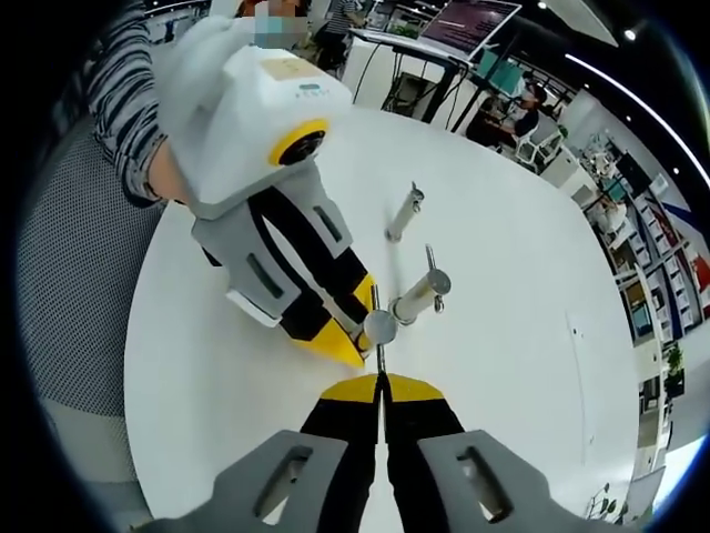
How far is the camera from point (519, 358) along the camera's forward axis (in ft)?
0.716

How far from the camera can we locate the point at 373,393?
0.089 meters

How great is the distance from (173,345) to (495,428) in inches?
11.81

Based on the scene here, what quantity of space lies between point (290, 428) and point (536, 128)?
2.746 meters

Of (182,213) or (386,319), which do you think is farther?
(182,213)

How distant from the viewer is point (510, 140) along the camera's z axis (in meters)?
1.618

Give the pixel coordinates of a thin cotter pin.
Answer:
(379,353)

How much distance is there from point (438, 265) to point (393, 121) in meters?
0.327

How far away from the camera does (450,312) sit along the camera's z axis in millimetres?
220

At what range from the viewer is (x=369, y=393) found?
8.9 centimetres

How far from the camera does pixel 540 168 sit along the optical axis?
241.8cm

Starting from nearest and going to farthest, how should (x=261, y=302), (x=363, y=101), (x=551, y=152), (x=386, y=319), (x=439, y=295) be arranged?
1. (x=261, y=302)
2. (x=386, y=319)
3. (x=439, y=295)
4. (x=363, y=101)
5. (x=551, y=152)

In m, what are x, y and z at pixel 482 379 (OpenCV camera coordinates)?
(0.110, 0.105, 0.194)

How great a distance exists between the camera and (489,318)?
0.760 feet

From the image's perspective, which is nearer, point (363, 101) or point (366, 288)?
point (366, 288)

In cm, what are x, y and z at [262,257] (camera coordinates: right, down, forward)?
(-5.3, -0.7, 10.7)

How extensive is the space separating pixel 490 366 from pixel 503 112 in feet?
7.498

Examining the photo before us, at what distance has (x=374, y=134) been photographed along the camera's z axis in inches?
13.51
